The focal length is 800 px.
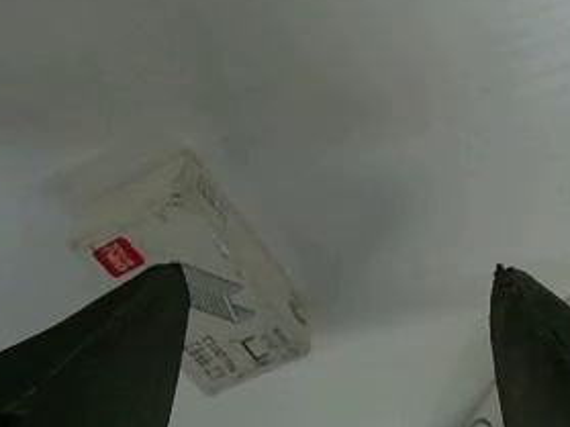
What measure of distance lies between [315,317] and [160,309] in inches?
2.94

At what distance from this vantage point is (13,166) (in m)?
0.18

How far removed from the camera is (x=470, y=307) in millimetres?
203

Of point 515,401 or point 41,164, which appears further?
point 41,164

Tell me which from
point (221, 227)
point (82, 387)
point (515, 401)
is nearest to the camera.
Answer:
point (82, 387)

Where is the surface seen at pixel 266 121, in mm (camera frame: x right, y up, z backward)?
(-4, 20, -176)

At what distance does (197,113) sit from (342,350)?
7.7cm

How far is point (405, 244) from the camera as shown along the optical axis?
0.632ft

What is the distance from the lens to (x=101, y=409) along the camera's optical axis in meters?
0.11

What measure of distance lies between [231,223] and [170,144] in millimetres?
22

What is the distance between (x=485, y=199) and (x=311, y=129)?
44 mm

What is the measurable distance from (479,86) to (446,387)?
9.1 centimetres

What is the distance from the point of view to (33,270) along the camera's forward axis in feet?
0.66

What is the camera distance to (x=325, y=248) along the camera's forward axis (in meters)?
0.19

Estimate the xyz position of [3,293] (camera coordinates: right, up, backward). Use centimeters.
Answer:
(-6.9, -1.9, -20.6)

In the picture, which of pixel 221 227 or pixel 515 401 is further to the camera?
pixel 221 227

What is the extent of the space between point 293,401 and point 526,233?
81 mm

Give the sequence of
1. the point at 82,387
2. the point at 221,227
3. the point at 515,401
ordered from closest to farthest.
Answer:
the point at 82,387
the point at 515,401
the point at 221,227

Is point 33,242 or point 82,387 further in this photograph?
point 33,242

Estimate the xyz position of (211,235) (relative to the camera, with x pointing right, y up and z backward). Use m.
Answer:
(-0.015, -0.005, -0.177)

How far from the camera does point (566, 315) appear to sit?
0.365ft

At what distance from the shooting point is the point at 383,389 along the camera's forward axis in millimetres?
221

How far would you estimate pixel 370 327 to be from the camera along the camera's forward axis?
0.683 feet
